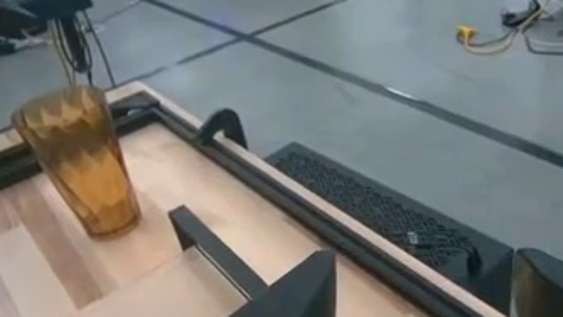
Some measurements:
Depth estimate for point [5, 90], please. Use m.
3.42 m.
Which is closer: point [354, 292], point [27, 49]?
Point [354, 292].
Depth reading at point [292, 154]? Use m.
1.25 m.
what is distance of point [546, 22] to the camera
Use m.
3.03 m.
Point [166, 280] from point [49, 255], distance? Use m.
0.35 m.
